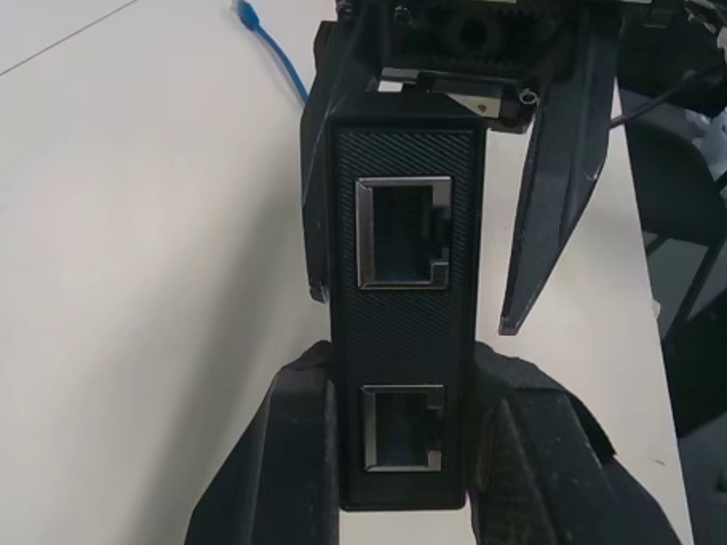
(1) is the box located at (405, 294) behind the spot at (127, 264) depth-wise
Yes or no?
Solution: No
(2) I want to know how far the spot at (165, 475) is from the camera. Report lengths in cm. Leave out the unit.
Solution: 19.6
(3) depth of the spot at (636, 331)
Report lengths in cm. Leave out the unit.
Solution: 32.1
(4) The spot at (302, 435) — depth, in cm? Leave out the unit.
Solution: 7.1
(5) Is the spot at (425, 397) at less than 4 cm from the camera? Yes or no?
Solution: No
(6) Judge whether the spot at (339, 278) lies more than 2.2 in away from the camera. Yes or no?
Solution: Yes
